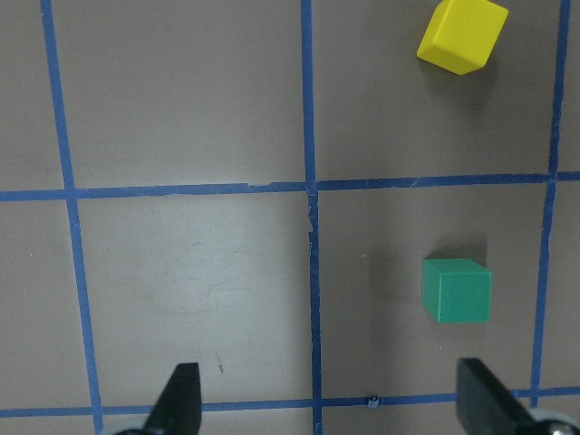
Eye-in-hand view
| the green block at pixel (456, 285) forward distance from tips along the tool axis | 9.0 inches |
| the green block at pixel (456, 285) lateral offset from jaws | 5.5 inches right |
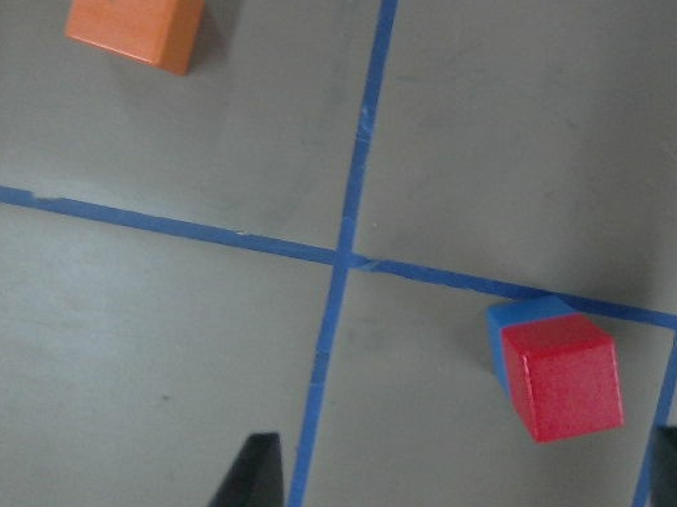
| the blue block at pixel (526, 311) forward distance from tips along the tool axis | 8.6 inches |
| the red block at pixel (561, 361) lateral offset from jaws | 2.5 inches right |
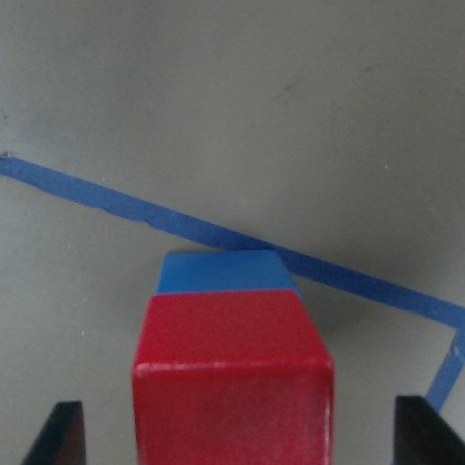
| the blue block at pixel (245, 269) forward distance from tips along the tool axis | 1.5 inches |
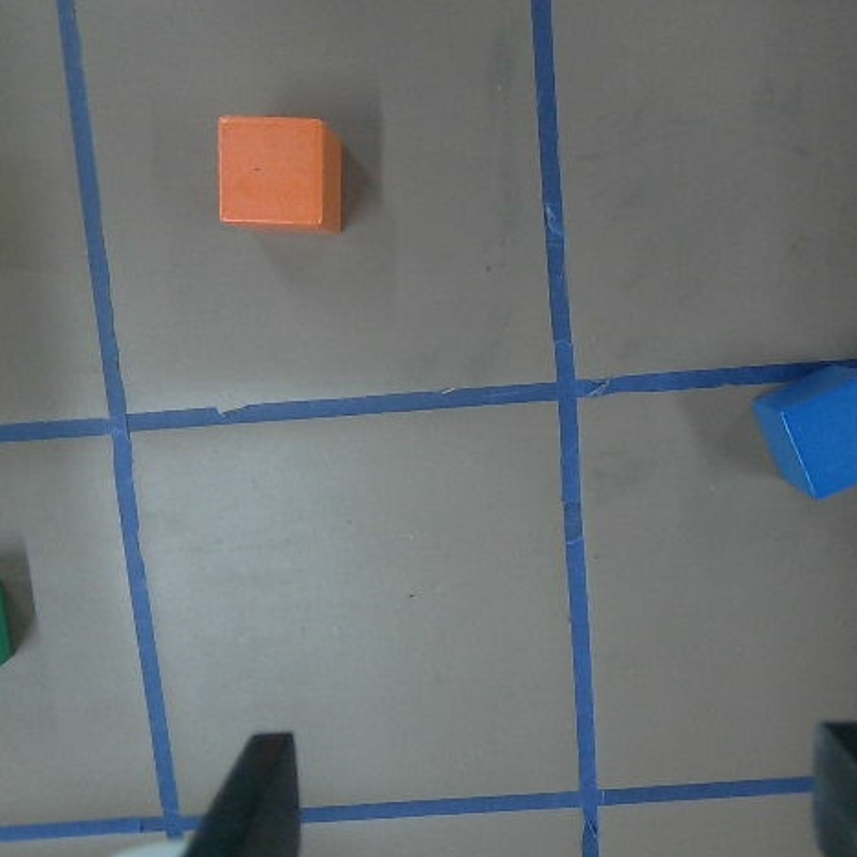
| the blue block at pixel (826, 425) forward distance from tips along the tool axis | 10.0 inches |
